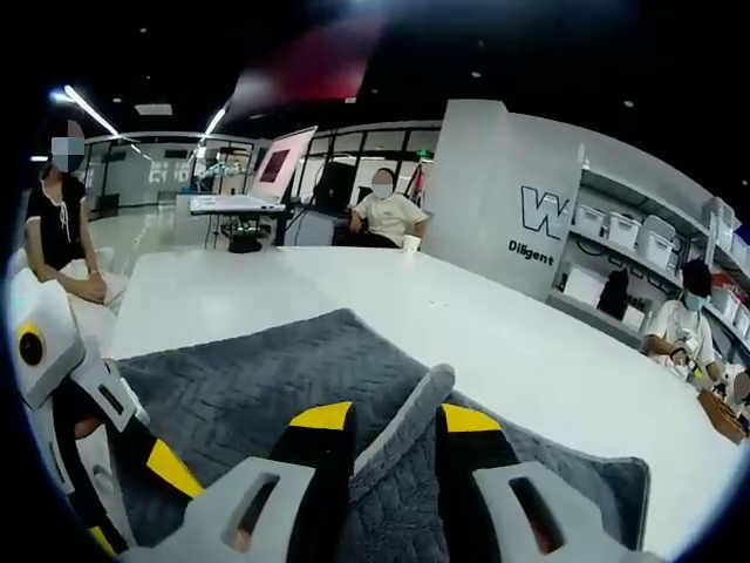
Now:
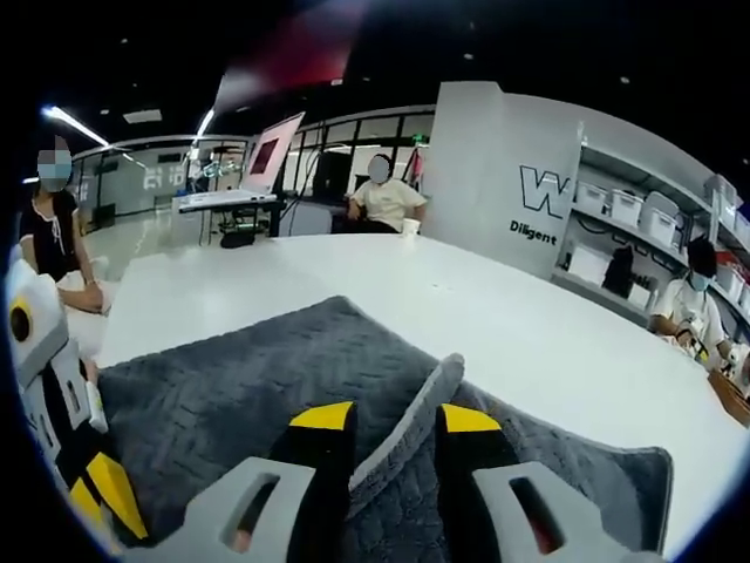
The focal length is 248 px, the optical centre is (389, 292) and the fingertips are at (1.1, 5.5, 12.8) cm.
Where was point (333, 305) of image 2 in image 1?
[339, 317]
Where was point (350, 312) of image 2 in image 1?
[355, 324]
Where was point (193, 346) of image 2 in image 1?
[209, 346]
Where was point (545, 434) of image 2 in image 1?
[528, 441]
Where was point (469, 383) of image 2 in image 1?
[459, 392]
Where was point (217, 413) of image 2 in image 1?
[235, 408]
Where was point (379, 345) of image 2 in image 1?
[379, 355]
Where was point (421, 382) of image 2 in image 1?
[413, 388]
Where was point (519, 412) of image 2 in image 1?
[504, 420]
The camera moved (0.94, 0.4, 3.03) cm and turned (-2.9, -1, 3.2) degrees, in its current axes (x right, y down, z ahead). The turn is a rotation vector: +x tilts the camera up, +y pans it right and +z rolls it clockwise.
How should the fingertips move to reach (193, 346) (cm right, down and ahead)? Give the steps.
Same point in image 1: (209, 346)
Lens distortion: too large to triangulate
Depth by eye ≈ 19.1 cm
Right of the camera ≈ -20.0 cm
Down from the camera ≈ 5.5 cm
From the fingertips = (right, down, depth) - fingertips = (-20.0, 5.5, 19.1) - (1.1, 5.5, 12.8) = (-21.1, 0.0, 6.3) cm
Between the fingers? no
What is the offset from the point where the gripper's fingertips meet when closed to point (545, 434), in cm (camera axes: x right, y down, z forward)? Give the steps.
Same point in image 1: (528, 441)
Lens distortion: significant, but it mostly cancels in the depth
Without the rotation = (528, 441) rotated by (2.9, 1, -3.2) degrees = (537, 418)
Parallax in y = 418 - 434 = -16 px
Pixels from centre = 418 - 292 = 126 px
Depth = (focal length * move down - pixels from centre * move ahead) / parallax = (248 * 0.4 - 126 * 3.03) / (-16) = (99.2 - 381.78) / (-16) = -282.58 / (-16) = 17.7 cm
Right of the camera ≈ 15.3 cm
Down from the camera ≈ 13.9 cm
From the fingertips = (right, down, depth) - fingertips = (15.3, 13.9, 17.7) - (1.1, 5.5, 12.8) = (14.2, 8.4, 4.9) cm
Between the fingers? no
